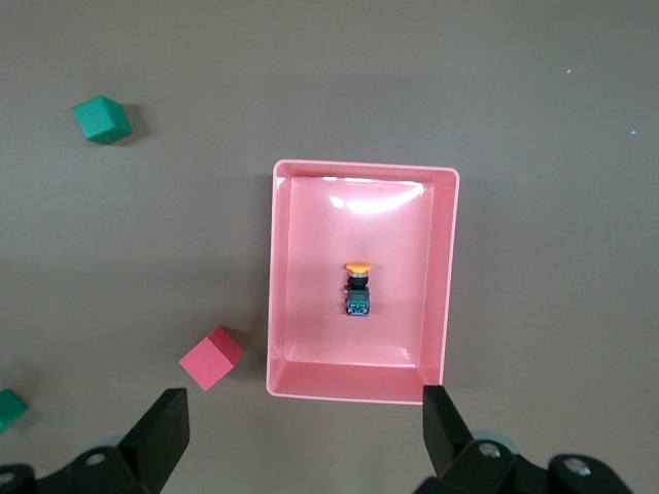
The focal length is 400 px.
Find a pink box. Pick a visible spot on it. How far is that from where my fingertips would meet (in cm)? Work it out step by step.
Where the fingertips would meet: at (305, 393), depth: about 16.4 cm
Pink box: at (216, 354), depth: about 58.4 cm
Ahead = object depth - fingertip depth = 58.4 - 16.4 = 42.0 cm
Right of the fingertips: about -15.8 cm
Down from the fingertips: about 9.6 cm
Straight-line distance = sqrt(ahead^2 + right^2 + down^2) = sqrt(42.0^2 + (-15.8)^2 + 9.6^2) = 45.9 cm
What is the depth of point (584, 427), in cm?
64.1
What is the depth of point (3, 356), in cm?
66.2
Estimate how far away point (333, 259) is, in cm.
62.4
